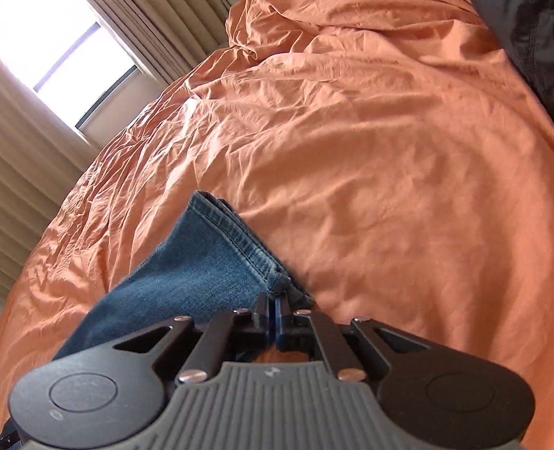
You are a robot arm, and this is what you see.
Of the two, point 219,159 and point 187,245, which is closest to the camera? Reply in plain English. The closer one is point 187,245.
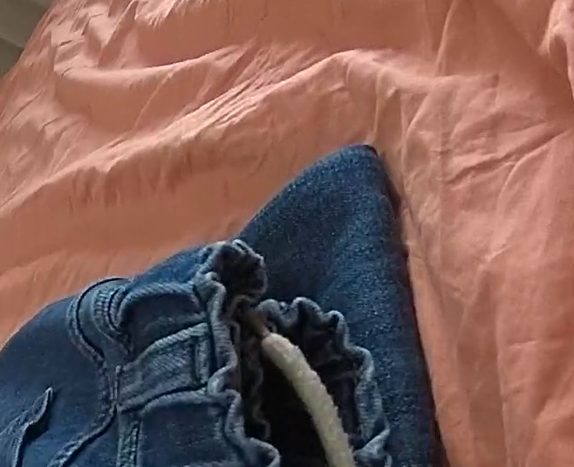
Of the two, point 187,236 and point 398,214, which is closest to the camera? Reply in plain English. The closer one is point 398,214.
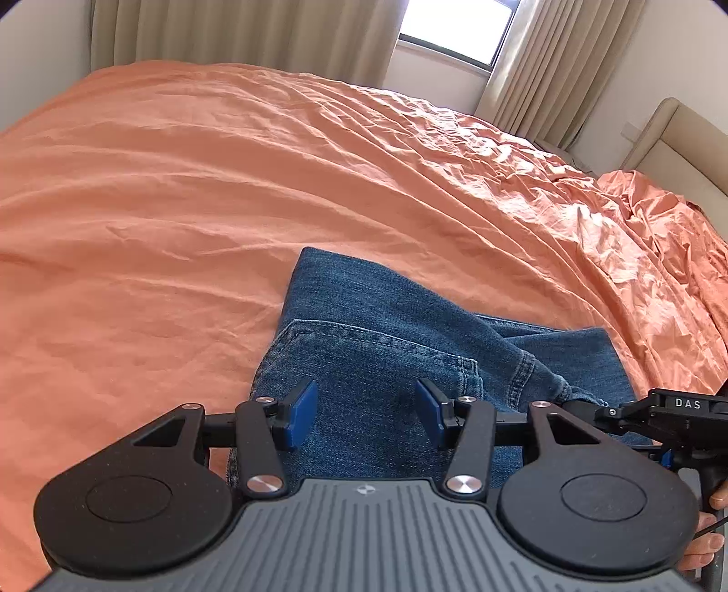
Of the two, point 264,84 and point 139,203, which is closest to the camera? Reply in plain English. The closer one is point 139,203.
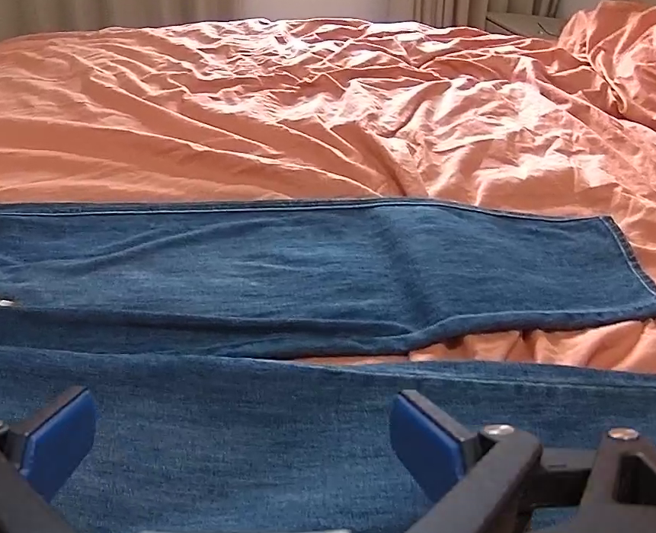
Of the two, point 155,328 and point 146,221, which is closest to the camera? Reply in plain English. The closer one is point 155,328.
